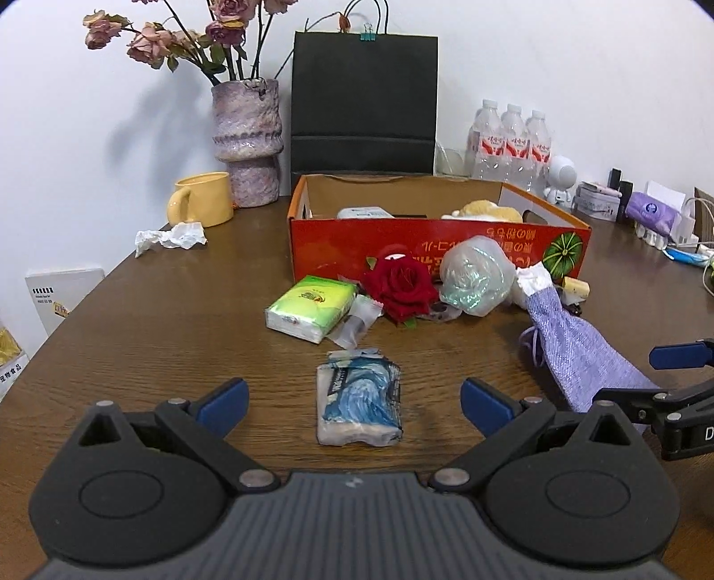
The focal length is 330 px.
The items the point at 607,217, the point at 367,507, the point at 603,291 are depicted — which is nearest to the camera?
the point at 367,507

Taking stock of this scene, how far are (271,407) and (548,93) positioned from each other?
853 mm

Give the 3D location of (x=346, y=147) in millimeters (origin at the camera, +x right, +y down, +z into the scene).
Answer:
(-17, -268, 549)

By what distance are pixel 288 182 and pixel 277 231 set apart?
9.94 inches

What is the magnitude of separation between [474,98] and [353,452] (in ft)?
2.399

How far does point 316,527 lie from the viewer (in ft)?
0.150

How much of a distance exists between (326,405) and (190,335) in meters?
0.147

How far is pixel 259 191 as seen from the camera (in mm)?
587

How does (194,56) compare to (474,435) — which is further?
(194,56)

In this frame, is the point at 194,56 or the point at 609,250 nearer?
the point at 194,56

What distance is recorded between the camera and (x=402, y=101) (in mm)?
510

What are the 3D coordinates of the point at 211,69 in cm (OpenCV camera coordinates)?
(-25.1, -39.9, 43.9)

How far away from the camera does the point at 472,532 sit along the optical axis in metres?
0.043

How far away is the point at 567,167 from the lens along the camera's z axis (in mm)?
616

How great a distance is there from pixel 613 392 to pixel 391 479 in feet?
0.533

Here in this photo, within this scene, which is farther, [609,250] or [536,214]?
[609,250]

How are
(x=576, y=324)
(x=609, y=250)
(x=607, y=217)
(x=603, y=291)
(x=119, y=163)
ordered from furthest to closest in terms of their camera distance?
1. (x=607, y=217)
2. (x=119, y=163)
3. (x=609, y=250)
4. (x=603, y=291)
5. (x=576, y=324)

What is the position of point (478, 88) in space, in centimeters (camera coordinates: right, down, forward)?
(26.9, -46.3, 59.3)

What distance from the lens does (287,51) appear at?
0.534 metres

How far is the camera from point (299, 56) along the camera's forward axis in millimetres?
461

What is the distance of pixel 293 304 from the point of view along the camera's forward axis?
262 mm

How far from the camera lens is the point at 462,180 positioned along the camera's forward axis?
502 mm

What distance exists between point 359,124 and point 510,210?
1.015 feet
